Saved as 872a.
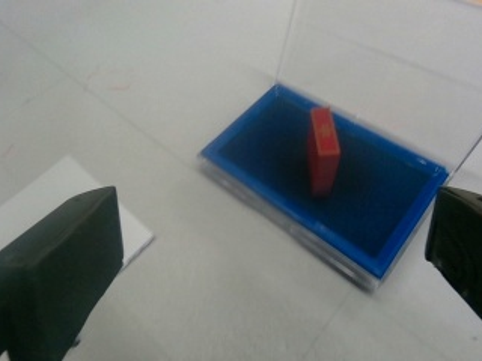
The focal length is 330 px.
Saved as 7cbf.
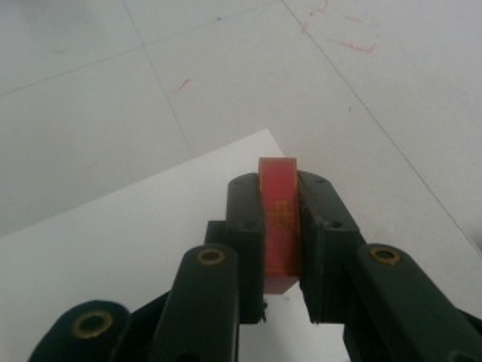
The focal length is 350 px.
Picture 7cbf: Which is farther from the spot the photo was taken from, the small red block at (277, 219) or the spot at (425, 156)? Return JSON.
{"estimate": "spot at (425, 156)"}
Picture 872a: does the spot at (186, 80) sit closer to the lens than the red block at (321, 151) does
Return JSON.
{"estimate": false}
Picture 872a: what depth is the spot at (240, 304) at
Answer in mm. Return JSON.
{"estimate_mm": 181}
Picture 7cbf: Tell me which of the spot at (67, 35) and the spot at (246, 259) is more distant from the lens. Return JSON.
{"estimate": "spot at (67, 35)"}
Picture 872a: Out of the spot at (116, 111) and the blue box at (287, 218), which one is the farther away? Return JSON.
{"estimate": "spot at (116, 111)"}
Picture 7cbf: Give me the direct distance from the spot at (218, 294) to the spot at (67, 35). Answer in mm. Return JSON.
{"estimate_mm": 214}
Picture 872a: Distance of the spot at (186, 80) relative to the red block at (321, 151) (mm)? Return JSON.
{"estimate_mm": 170}
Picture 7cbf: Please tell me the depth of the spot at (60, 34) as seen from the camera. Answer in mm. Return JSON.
{"estimate_mm": 213}
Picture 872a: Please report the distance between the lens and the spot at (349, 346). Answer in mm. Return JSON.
{"estimate_mm": 165}
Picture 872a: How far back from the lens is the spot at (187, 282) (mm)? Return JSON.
{"estimate_mm": 191}
